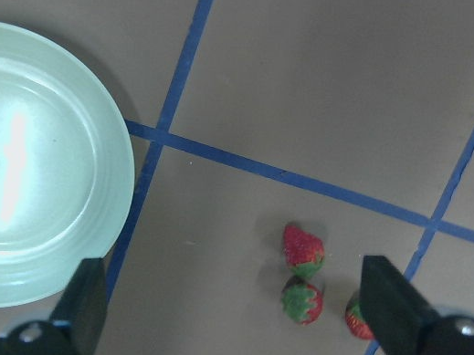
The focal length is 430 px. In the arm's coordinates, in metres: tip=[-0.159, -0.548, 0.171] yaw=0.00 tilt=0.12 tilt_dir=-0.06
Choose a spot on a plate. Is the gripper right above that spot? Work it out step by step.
Plate: at (17, 171)
Where the gripper would land: (193, 170)
Error right in the picture ≈ -0.126 m
Error up in the picture ≈ 0.006 m
Picture right, in the arm's axes = (cos(yaw), sin(yaw)) = (cos(0.00), sin(0.00)) = (1.000, 0.000)
Picture up, in the arm's axes = (-sin(yaw), cos(yaw)) = (0.000, 1.000)
Move = error right × picture right + error up × picture up = -0.126 × (1.000, 0.000) + 0.006 × (0.000, 1.000) = (-0.126, 0.006) m
Target = tip + move = (-0.159, -0.548) + (-0.126, 0.006) = (-0.285, -0.542) m
Length of the move = √((-0.126)² + 0.006²) = 0.126 m
Lined up (within 0.02 m)? 0.126 ≥ 0.02, so no
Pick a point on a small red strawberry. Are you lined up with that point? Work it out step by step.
Small red strawberry: at (301, 246)
Where the gripper would land: (193, 170)
Error right in the picture ≈ 0.077 m
Error up in the picture ≈ -0.057 m
Picture right, in the arm's axes = (cos(yaw), sin(yaw)) = (cos(0.00), sin(0.00)) = (1.000, 0.000)
Picture up, in the arm's axes = (-sin(yaw), cos(yaw)) = (0.000, 1.000)
Move = error right × picture right + error up × picture up = 0.077 × (1.000, 0.000) + (-0.057) × (0.000, 1.000) = (0.077, -0.057) m
Target = tip + move = (-0.159, -0.548) + (0.077, -0.057) = (-0.082, -0.605) m
Length of the move = √(0.077² + (-0.057)²) = 0.096 m
Lined up (within 0.02 m)? 0.096 ≥ 0.02, so no
